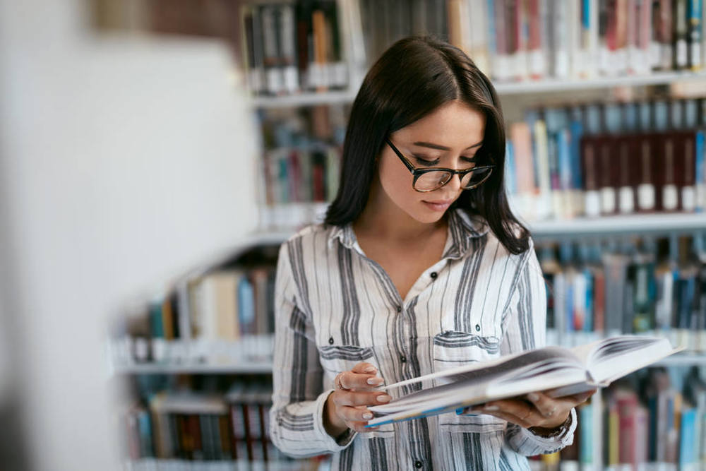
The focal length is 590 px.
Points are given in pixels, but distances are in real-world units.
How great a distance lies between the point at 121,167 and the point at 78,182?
187 mm

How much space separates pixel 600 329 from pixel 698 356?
296 mm

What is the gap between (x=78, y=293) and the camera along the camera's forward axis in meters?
2.15

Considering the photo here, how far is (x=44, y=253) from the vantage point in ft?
6.73

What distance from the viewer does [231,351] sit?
6.69 feet

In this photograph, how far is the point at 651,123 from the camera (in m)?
1.89

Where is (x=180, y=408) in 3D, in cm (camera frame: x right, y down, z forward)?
(-60, 61, 207)

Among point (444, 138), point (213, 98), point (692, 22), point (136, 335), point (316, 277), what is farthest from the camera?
point (213, 98)

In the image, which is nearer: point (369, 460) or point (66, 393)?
point (369, 460)

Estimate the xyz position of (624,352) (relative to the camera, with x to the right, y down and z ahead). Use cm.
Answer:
(38, 16, 84)

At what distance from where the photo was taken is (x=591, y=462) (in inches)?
76.4

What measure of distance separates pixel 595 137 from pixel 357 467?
4.25ft

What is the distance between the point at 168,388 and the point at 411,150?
1688 mm

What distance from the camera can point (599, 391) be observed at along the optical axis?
1949 millimetres

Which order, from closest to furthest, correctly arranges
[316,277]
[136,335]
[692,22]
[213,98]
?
[316,277]
[692,22]
[136,335]
[213,98]

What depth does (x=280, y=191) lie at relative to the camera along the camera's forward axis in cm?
207

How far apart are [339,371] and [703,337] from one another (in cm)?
137

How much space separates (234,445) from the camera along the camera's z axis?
2072 millimetres

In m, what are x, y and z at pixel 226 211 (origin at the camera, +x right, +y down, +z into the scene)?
(-0.55, -0.11, 2.59)

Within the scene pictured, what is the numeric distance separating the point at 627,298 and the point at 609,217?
27 cm

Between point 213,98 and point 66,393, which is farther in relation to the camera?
point 213,98

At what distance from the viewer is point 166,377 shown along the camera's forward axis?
91.4 inches

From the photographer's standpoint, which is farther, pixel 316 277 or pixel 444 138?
pixel 316 277
